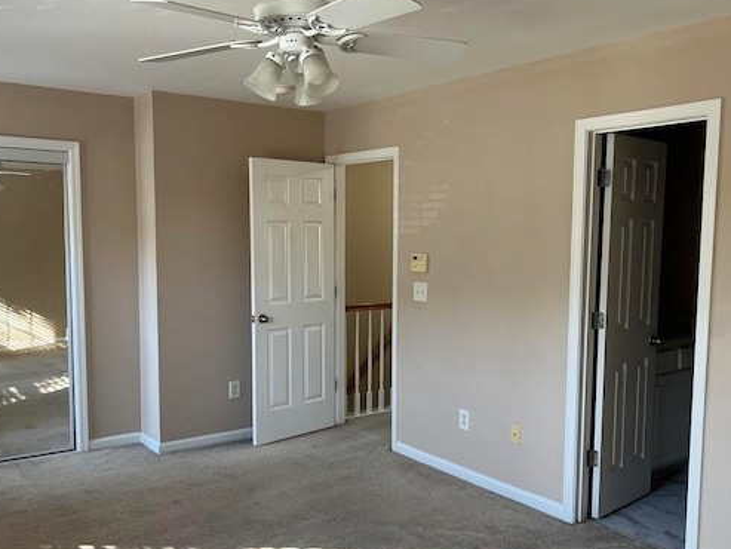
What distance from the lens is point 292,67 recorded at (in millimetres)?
2498

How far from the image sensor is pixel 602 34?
3.18 m

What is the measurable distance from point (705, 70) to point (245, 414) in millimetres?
3613

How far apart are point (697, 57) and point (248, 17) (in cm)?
194

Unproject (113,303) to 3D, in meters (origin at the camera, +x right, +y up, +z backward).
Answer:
(-1.74, -0.20, -4.64)

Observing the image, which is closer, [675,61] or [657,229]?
[675,61]

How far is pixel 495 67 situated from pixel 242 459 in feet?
9.56

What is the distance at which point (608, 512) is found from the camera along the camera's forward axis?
12.0 ft

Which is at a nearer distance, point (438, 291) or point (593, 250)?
point (593, 250)

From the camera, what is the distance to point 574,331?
3.49 metres

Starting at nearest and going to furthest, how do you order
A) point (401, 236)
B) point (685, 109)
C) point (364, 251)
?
point (685, 109) → point (401, 236) → point (364, 251)

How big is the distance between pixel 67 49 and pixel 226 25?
965 mm

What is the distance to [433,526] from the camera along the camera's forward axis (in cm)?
347

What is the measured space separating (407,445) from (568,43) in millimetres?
2694

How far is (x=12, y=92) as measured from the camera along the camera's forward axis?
13.8ft

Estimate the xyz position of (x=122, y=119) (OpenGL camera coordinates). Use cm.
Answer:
(-165, 105, -461)

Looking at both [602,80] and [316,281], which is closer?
[602,80]

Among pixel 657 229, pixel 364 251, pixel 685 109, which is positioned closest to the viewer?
pixel 685 109

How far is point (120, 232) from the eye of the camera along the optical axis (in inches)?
183

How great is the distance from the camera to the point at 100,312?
4589 millimetres

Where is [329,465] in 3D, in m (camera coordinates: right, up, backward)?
(-0.23, -1.25, -4.37)

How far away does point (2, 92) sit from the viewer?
4172mm

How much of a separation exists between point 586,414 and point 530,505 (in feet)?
2.06
